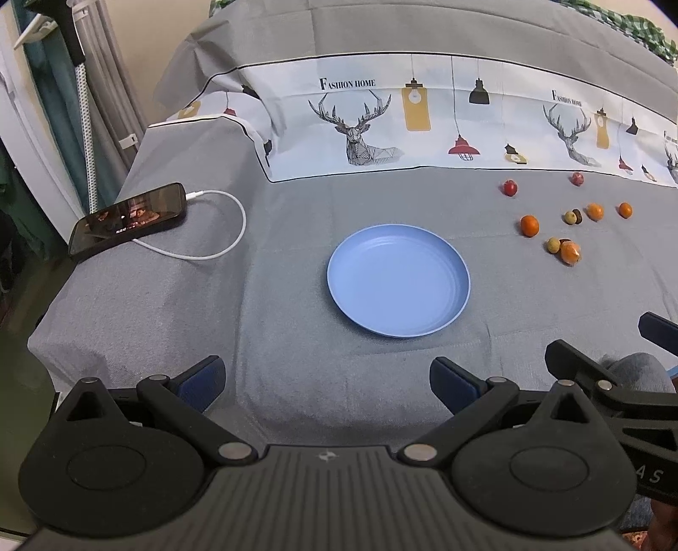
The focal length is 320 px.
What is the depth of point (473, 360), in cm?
35.3
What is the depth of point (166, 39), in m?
0.62
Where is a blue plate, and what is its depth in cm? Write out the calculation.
Location: (398, 280)
Edges: (327, 274), (470, 287)
Size in the image = √((470 − 327)² + (287 − 274)²) = 144 px
Actual size ≈ 19.6 cm
Distance from the camera = focal length × actual size / size in the image = 320 × 19.6 / 144 = 43.6 cm
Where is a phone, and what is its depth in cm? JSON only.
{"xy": [154, 211], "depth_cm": 31.7}
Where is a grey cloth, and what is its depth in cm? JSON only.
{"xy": [309, 377], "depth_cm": 36.2}
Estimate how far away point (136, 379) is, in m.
0.23
